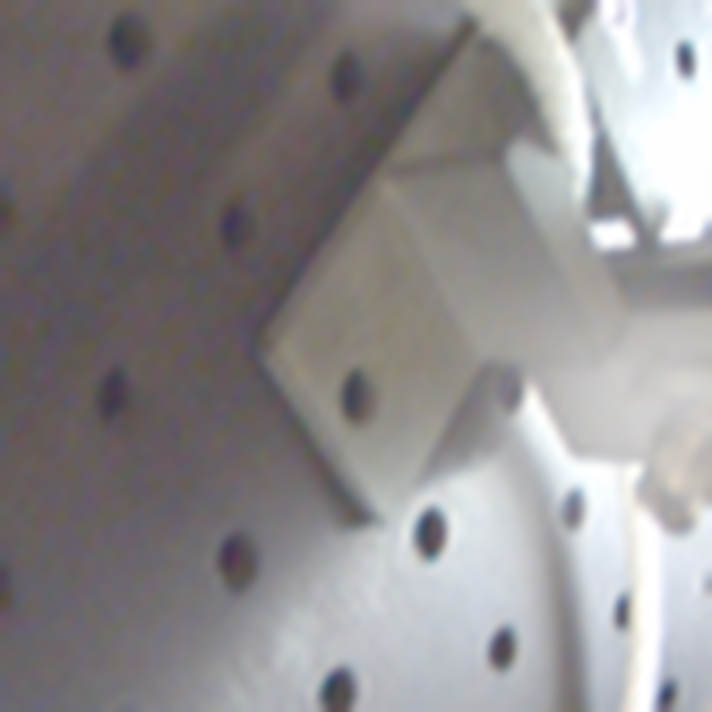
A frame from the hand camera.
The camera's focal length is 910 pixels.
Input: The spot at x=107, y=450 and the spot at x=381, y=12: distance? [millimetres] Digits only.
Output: 67
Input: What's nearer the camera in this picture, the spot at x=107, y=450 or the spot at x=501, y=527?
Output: spot at x=107, y=450
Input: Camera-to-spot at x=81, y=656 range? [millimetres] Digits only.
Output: 114
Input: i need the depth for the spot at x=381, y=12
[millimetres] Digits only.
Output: 139
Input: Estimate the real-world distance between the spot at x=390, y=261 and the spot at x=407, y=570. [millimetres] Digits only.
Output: 38
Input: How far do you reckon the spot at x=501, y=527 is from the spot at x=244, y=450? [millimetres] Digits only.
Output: 53
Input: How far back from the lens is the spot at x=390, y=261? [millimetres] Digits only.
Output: 137
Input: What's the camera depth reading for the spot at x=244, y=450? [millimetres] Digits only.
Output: 128
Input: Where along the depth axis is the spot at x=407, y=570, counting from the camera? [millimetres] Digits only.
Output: 146
